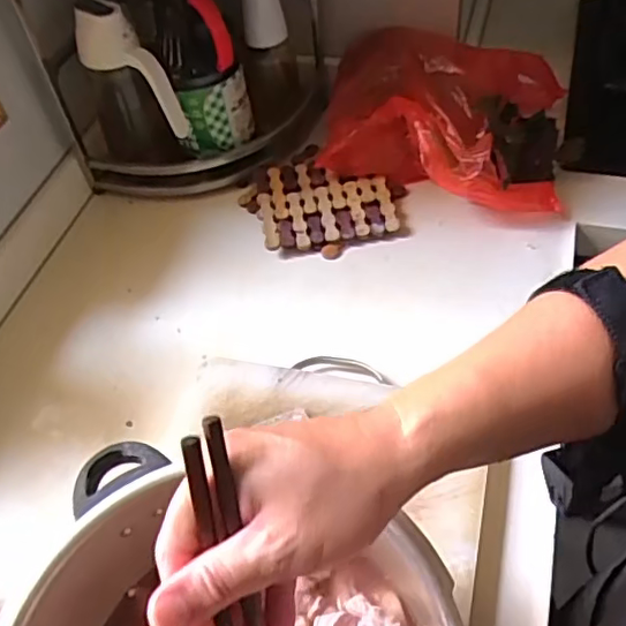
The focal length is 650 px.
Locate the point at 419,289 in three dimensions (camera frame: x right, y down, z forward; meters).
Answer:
(0.116, -0.024, 0.711)

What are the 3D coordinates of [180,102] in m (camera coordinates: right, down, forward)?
(-0.147, -0.233, 0.736)

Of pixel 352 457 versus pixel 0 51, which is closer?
pixel 352 457

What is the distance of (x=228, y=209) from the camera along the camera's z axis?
0.793 m

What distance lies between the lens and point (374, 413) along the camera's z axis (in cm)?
29.6

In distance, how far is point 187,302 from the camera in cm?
70.7

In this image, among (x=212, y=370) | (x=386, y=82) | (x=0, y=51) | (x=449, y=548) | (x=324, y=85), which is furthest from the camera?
(x=324, y=85)

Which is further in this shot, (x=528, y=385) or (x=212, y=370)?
(x=212, y=370)

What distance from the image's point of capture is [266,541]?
262 millimetres

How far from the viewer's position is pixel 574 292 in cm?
31.7

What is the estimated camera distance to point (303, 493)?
10.49 inches

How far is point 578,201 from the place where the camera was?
0.740 meters

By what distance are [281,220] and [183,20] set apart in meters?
0.227

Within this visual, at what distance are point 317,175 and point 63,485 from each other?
17.57 inches

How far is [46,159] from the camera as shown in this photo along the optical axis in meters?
0.777

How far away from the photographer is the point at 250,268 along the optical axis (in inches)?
28.83

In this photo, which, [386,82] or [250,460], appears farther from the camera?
[386,82]

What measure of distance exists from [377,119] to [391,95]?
0.132ft

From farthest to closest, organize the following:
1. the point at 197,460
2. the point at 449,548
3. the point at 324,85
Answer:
the point at 324,85, the point at 449,548, the point at 197,460

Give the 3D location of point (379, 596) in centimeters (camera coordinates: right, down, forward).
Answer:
(4.3, 18.2, 41.0)

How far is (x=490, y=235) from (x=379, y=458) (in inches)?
20.01

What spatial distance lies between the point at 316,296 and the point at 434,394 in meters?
0.421

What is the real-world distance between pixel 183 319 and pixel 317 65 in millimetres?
389
